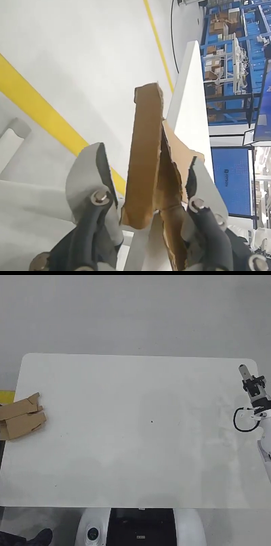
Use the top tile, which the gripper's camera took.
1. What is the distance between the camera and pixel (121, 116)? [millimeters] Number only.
1264
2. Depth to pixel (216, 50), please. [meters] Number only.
3.897
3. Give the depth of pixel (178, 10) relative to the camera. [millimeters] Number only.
2661
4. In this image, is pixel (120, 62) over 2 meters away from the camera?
No
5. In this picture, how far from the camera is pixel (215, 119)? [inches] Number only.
133.4
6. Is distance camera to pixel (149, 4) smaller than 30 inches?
No
